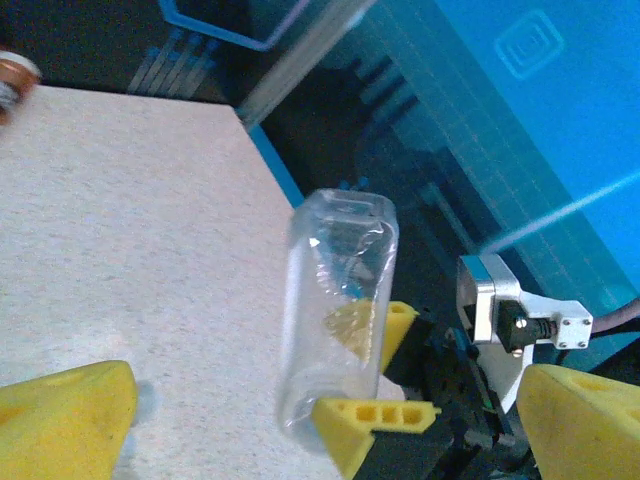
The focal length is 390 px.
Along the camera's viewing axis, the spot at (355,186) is 0.774 m out.
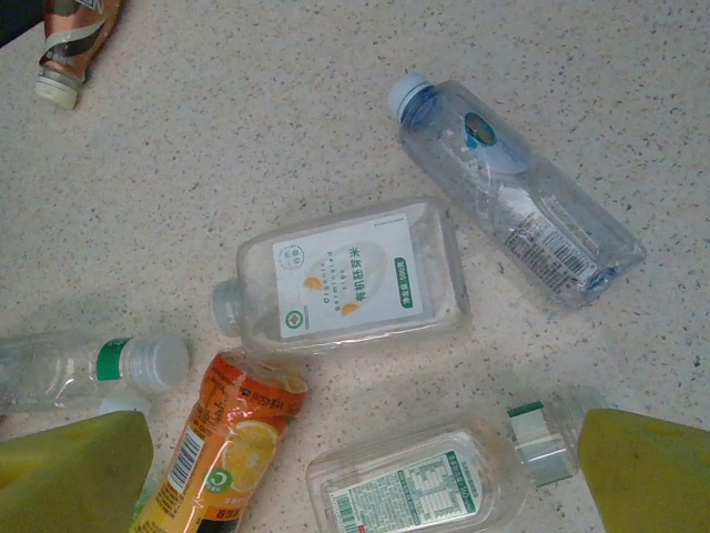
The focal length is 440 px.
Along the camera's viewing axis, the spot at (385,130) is 0.328 m out.
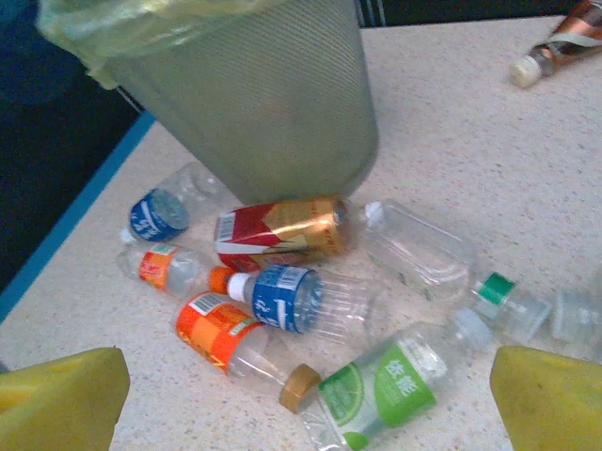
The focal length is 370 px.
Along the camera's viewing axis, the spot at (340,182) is 0.419 m out.
